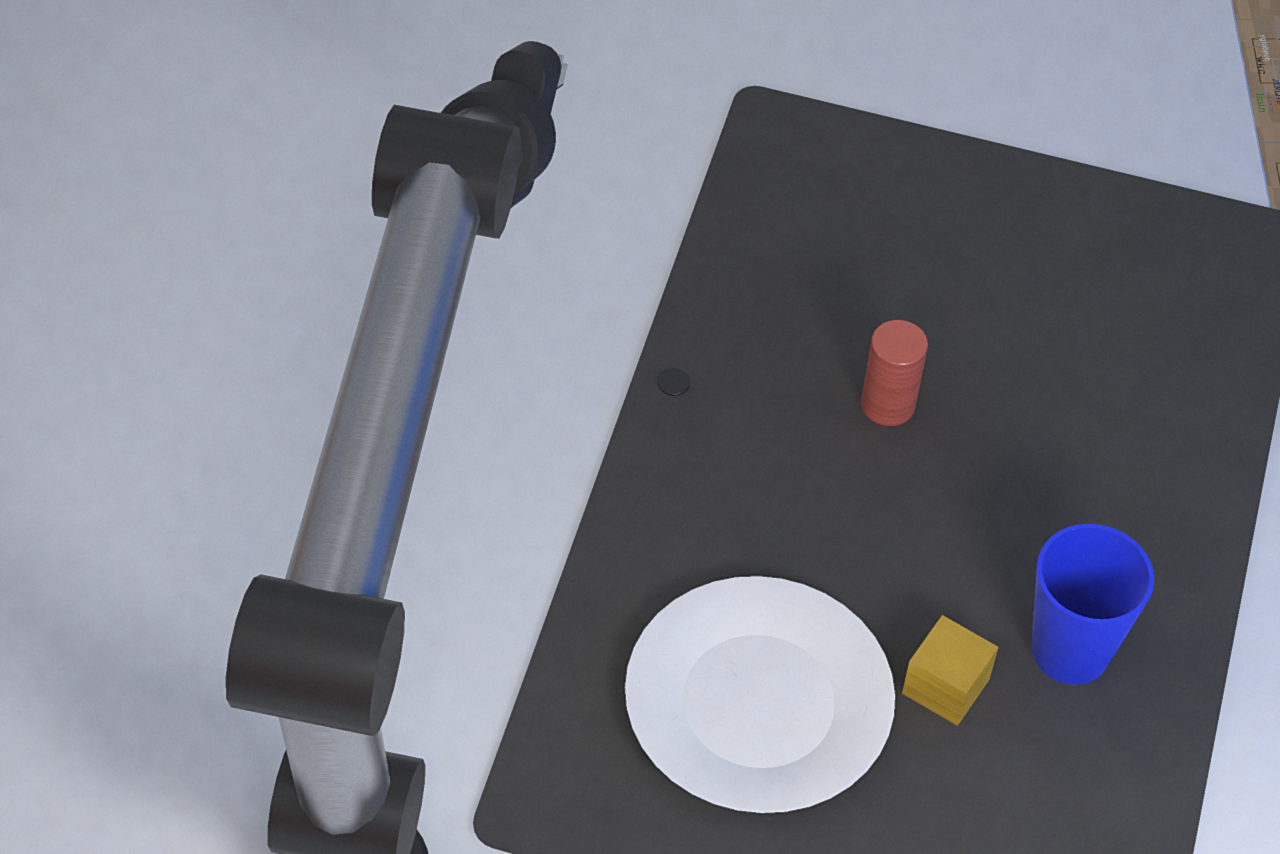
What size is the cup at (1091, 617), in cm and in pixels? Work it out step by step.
Physical size ≈ 10.6 cm
Opposite edges: (1087, 682), (1098, 525)
Apparent size = sqrt((1098 - 1087)^2 + (682 - 525)^2) = 157 px
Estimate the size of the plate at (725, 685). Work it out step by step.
Physical size ≈ 17.2 cm
Opposite edges: (629, 661), (890, 727)
Apparent size = sqrt((890 - 629)^2 + (727 - 661)^2) = 269 px
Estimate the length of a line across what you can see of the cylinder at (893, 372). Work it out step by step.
Physical size ≈ 3.6 cm
Opposite edges: (867, 367), (920, 378)
Apparent size = sqrt((920 - 867)^2 + (378 - 367)^2) = 54 px
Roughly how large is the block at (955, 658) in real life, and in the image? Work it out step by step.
Physical size ≈ 5.6 cm
Opposite edges: (927, 707), (971, 632)
Apparent size = sqrt((971 - 927)^2 + (707 - 632)^2) = 87 px
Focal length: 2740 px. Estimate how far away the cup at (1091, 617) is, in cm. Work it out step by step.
Distance from the camera = focal length * physical size / apparent size = 2740 * 10.6 / 157 = 185.0 cm
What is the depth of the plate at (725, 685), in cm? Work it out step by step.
Distance from the camera = focal length * physical size / apparent size = 2740 * 17.2 / 269 = 175.2 cm
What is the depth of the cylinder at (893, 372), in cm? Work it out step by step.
Distance from the camera = focal length * physical size / apparent size = 2740 * 3.6 / 54 = 182.7 cm
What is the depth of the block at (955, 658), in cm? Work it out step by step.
Distance from the camera = focal length * physical size / apparent size = 2740 * 5.6 / 87 = 176.4 cm
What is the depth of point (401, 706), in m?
1.758
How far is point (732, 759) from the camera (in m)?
1.737
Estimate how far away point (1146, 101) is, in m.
2.080
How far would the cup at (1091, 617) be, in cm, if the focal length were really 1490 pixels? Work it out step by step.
Distance from the camera = focal length * physical size / apparent size = 1490 * 10.6 / 157 = 100.6 cm
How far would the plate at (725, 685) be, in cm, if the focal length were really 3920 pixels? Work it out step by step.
Distance from the camera = focal length * physical size / apparent size = 3920 * 17.2 / 269 = 250.6 cm
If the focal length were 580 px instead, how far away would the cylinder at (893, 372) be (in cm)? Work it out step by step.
Distance from the camera = focal length * physical size / apparent size = 580 * 3.6 / 54 = 38.7 cm
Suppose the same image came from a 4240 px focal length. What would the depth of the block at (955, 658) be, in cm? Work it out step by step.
Distance from the camera = focal length * physical size / apparent size = 4240 * 5.6 / 87 = 272.9 cm
